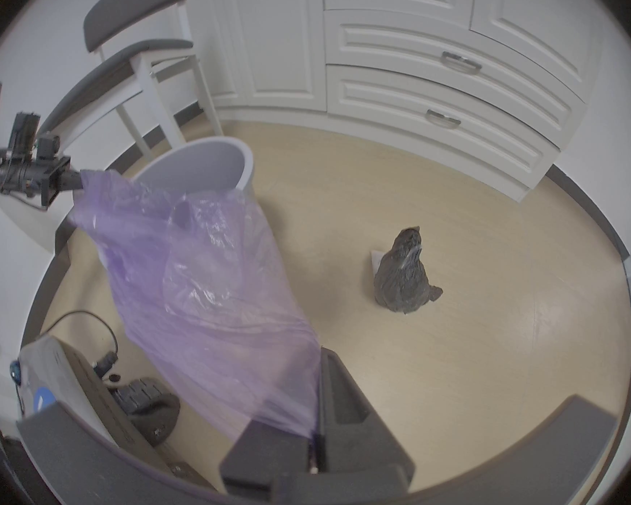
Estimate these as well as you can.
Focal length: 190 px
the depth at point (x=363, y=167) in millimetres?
554 mm.
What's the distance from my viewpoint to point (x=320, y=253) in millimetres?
403 mm.
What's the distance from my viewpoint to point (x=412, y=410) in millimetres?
239 mm.
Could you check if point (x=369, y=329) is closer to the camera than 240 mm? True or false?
False.
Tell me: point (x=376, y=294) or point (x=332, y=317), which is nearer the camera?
Point (x=376, y=294).
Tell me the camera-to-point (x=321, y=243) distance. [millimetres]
416 mm.
